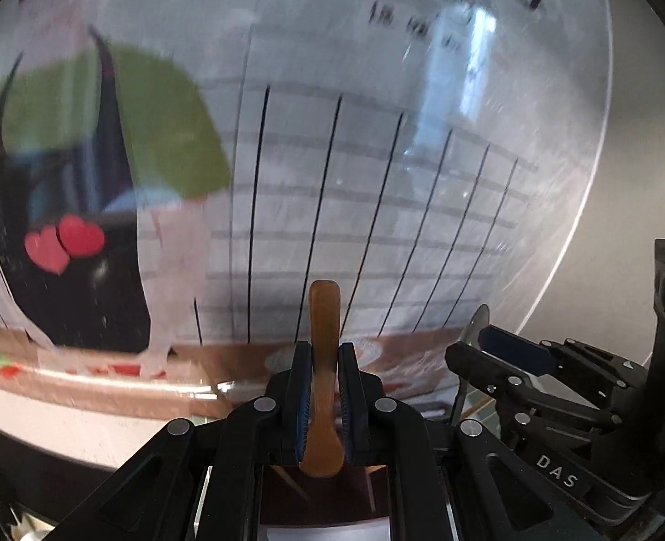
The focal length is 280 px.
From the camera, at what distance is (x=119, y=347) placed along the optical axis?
18.8 centimetres

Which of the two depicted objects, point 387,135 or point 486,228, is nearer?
point 387,135

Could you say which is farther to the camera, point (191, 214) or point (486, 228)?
point (486, 228)

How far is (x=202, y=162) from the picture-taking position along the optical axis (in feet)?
0.450

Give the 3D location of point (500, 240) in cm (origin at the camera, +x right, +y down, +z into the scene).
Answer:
(16.5, -2.9, 23.9)

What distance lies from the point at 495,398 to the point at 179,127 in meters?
0.213

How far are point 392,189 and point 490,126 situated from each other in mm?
98

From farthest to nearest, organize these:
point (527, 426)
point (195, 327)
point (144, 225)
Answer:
point (195, 327) > point (144, 225) > point (527, 426)

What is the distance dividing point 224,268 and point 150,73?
0.133 metres

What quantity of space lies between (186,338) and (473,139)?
0.270 m

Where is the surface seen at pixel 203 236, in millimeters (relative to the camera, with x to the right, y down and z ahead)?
(-80, -22, 162)

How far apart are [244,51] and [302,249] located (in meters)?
0.130

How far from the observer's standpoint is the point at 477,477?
4.6 centimetres

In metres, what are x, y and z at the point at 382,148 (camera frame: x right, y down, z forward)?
(0.031, -0.076, 0.162)

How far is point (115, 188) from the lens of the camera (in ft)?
0.413

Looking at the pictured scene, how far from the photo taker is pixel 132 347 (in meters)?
0.192

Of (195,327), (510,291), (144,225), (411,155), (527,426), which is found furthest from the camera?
(510,291)

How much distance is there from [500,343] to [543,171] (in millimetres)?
182

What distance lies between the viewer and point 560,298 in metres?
0.295

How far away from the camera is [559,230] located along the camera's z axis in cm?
26.4

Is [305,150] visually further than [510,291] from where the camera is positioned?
No

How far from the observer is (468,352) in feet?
0.449

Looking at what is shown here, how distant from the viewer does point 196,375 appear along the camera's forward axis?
0.230 meters
